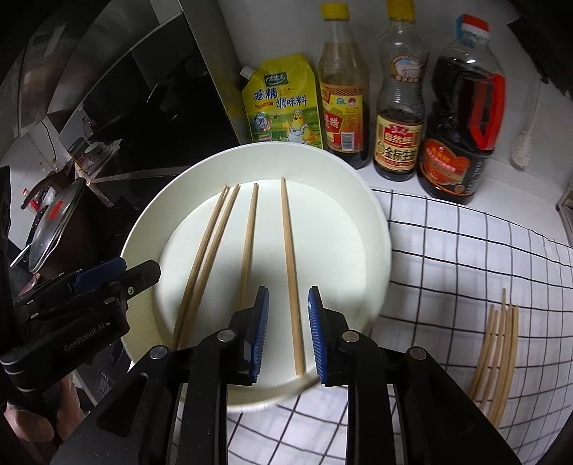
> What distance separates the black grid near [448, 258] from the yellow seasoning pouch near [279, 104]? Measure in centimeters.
Approximately 32.5 cm.
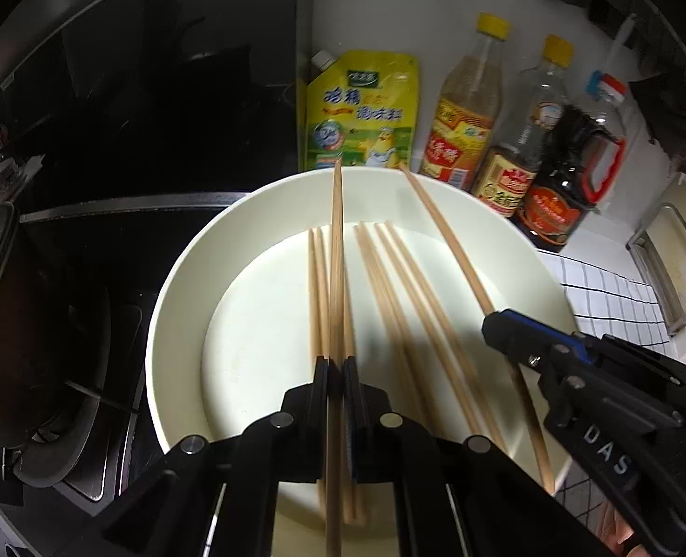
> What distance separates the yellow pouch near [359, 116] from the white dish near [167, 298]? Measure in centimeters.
Approximately 26.8 cm.
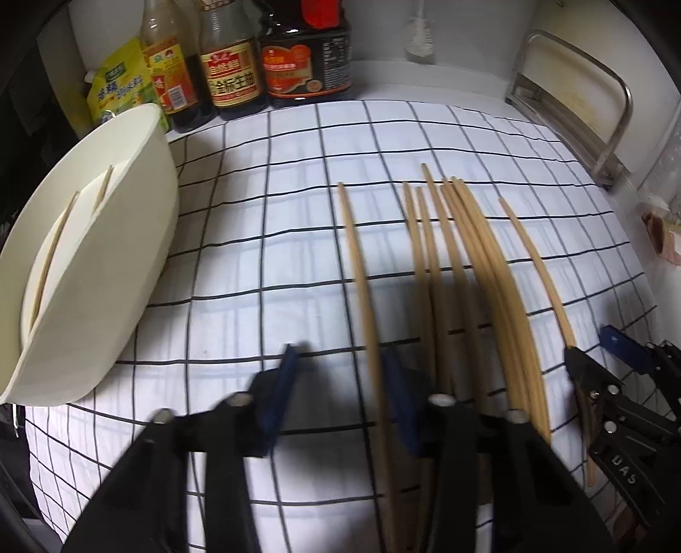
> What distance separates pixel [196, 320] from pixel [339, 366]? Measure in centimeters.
Approximately 8.7 cm.
